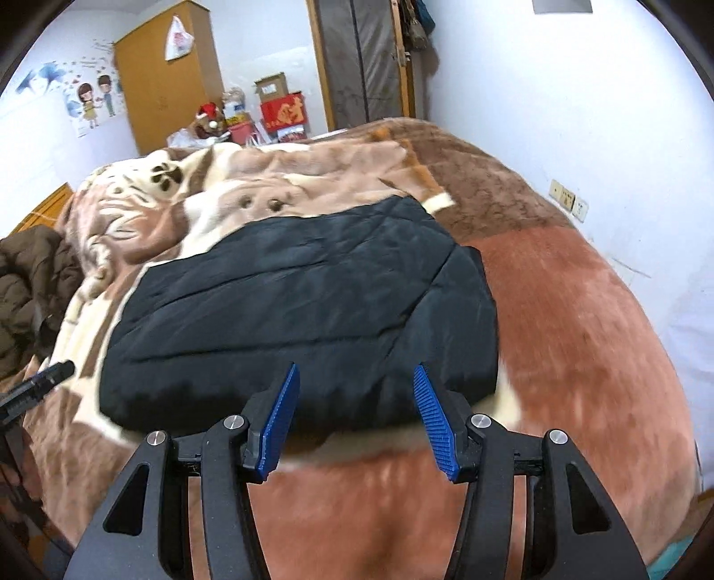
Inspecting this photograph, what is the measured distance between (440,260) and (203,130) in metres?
2.120

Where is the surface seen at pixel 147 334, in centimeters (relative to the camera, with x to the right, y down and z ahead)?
(-26.2, 4.5, 27.3)

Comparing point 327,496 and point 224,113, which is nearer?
point 327,496

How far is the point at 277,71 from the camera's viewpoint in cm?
183.1

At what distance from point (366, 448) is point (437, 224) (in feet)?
0.874

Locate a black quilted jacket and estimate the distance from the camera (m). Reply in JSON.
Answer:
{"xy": [303, 304], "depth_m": 0.246}

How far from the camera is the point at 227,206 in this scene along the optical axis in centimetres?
58.0

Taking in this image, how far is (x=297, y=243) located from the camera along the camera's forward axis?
0.305 meters

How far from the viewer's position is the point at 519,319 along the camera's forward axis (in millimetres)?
284

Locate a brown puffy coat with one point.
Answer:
(31, 285)

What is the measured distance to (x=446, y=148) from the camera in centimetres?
63.1

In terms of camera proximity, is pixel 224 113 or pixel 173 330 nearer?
pixel 173 330

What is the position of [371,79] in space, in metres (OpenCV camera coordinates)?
(0.174, -2.307, 2.205)

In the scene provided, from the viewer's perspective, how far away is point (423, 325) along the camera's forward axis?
0.770 feet

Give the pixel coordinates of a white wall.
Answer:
[602, 133]

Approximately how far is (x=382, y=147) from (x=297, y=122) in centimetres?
206.8

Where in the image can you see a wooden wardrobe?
(164, 75)

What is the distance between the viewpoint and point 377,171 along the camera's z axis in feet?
2.121

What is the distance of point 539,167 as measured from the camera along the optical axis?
1.016 metres

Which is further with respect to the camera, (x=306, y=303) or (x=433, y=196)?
(x=433, y=196)

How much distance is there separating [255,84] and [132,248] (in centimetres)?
231.4
